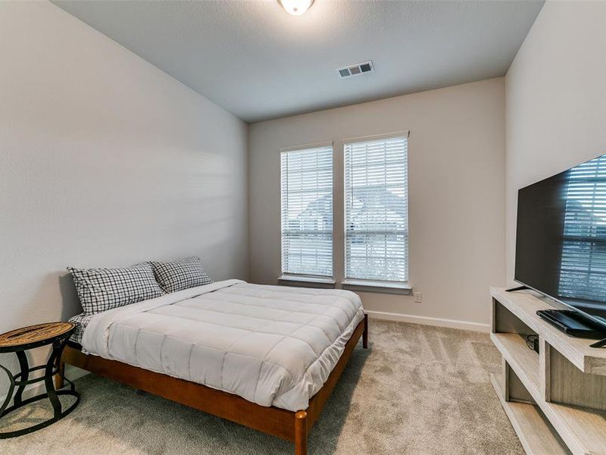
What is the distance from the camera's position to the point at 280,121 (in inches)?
161

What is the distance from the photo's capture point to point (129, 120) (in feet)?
8.81

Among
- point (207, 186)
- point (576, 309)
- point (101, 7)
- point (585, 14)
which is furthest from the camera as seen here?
point (207, 186)

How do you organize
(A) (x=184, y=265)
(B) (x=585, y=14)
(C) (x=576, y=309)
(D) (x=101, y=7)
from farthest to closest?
(A) (x=184, y=265) → (D) (x=101, y=7) → (B) (x=585, y=14) → (C) (x=576, y=309)

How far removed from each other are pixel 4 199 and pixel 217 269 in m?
2.13

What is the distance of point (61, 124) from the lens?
2206 millimetres

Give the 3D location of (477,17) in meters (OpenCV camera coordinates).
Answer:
(1.42, -1.69, 2.07)

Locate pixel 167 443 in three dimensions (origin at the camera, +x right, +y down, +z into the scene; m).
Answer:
(-0.77, 1.24, 1.56)

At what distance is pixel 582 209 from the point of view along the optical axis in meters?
1.17

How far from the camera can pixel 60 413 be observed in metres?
1.79

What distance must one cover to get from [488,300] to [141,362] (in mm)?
3391

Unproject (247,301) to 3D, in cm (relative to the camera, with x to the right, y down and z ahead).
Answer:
(-47, 64, 230)

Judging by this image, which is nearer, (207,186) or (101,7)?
(101,7)

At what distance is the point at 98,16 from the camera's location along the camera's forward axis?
2256 mm

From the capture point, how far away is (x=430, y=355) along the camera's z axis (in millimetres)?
2443

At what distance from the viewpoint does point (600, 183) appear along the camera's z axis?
1.08m

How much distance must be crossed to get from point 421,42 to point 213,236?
10.5 ft

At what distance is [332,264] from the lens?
3733 mm

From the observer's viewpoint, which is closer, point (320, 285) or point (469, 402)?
point (469, 402)

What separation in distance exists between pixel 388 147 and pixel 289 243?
1972 mm

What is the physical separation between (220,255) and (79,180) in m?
1.81

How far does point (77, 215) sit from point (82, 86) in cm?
109

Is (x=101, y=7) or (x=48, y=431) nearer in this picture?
(x=48, y=431)
